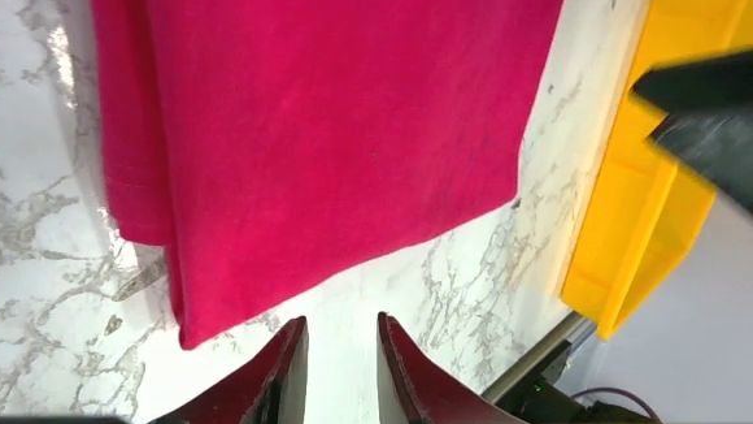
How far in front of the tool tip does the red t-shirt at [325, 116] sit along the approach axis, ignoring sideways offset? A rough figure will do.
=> ~9 cm
